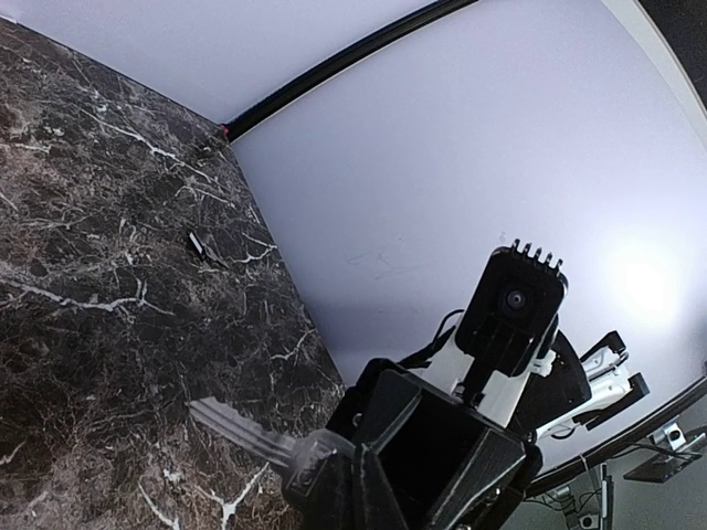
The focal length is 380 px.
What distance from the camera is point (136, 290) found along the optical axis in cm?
33.7

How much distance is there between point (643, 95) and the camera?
0.587 metres

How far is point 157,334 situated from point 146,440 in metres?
0.110

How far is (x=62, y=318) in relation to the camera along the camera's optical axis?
241 mm

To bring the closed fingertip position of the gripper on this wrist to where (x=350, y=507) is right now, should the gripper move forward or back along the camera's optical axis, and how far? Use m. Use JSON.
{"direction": "back", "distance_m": 0.023}

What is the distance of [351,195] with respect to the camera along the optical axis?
77.0 centimetres

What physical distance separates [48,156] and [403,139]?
0.635 meters

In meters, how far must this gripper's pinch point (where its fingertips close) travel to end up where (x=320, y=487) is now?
0.021

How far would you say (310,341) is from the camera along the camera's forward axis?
654 mm

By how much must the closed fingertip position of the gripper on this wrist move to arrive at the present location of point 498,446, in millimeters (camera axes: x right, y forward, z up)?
(60, 40, -19)

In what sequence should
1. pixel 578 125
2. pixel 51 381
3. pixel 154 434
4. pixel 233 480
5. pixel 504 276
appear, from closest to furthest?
pixel 504 276 < pixel 51 381 < pixel 154 434 < pixel 233 480 < pixel 578 125

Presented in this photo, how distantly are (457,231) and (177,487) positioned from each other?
631 mm

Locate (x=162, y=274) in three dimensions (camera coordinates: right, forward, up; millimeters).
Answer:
(-200, 386, -8)

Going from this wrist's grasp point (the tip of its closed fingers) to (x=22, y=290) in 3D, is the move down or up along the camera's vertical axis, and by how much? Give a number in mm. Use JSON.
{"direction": "up", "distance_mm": 36}

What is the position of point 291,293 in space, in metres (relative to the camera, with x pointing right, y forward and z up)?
(-0.096, 0.677, -0.047)

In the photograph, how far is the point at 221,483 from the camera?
12.04 inches

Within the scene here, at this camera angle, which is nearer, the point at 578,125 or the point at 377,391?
the point at 377,391

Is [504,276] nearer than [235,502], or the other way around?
[504,276]

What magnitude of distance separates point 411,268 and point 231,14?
1.879ft

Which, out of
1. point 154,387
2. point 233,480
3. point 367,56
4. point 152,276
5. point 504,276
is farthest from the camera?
point 367,56

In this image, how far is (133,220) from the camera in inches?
14.87

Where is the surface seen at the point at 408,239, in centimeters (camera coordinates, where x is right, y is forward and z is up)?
(12.5, 73.8, 5.4)

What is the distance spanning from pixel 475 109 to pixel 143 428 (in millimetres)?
764

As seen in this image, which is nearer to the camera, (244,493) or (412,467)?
(412,467)

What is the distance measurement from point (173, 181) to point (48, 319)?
0.307 metres

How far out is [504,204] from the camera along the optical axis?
2.249 feet

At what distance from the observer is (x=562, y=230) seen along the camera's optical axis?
652 millimetres
